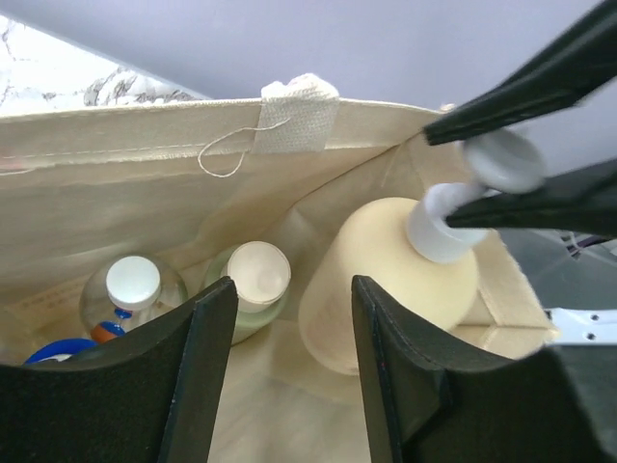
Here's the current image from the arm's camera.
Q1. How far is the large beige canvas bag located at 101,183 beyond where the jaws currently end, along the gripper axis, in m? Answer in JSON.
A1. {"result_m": 0.052}

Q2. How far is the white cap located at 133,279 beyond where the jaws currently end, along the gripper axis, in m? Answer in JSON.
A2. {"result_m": 0.047}

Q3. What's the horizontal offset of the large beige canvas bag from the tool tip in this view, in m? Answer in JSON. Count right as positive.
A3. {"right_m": -0.092}

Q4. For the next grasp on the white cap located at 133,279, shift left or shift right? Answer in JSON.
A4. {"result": "left"}

